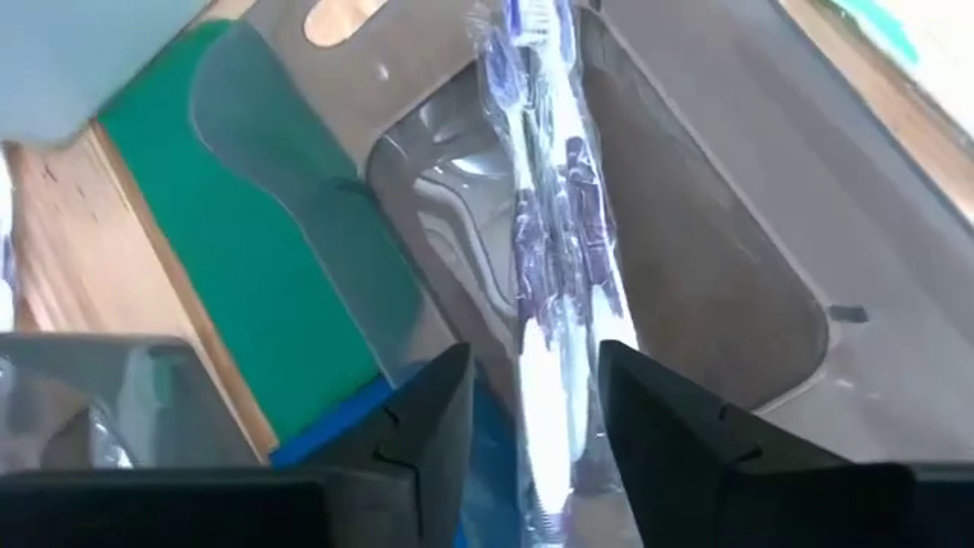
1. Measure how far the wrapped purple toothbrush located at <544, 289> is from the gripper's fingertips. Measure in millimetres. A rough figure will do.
60 mm
